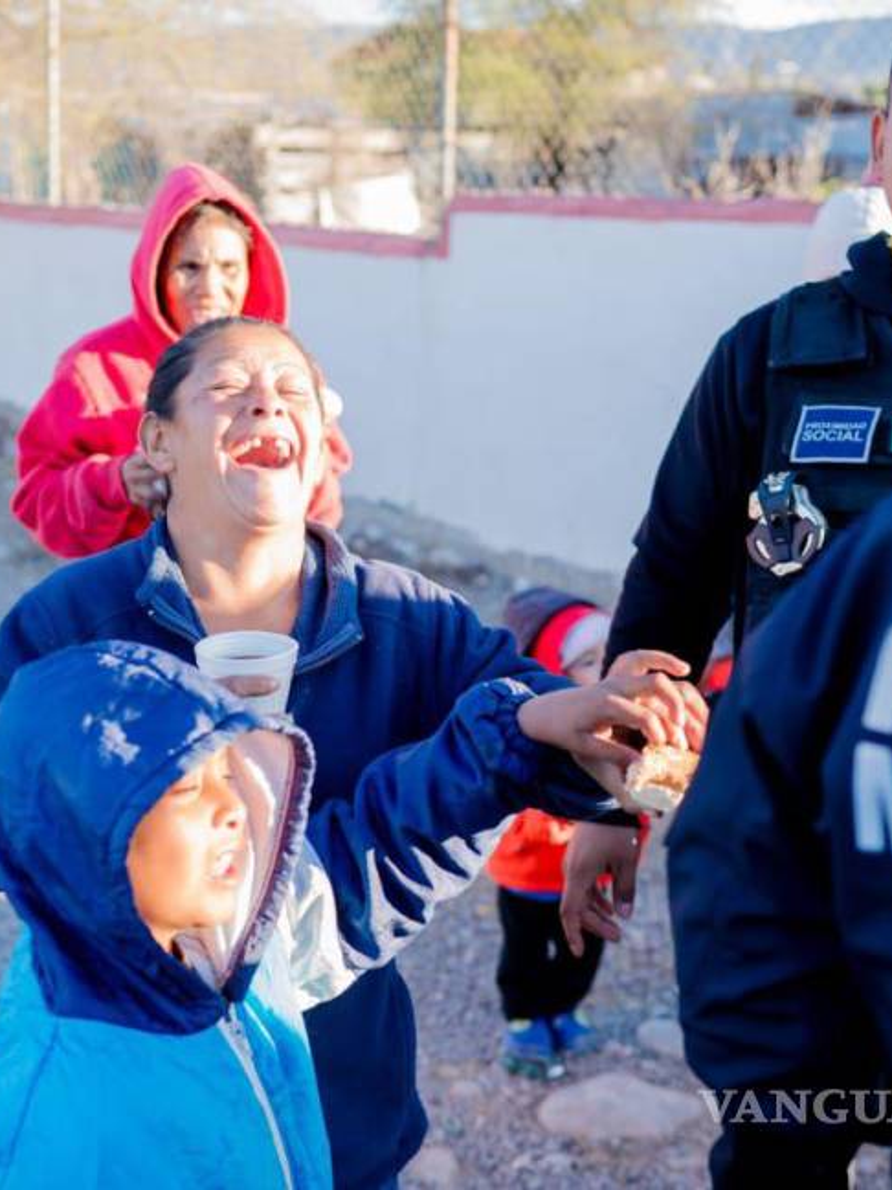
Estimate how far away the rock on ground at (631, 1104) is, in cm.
359.0
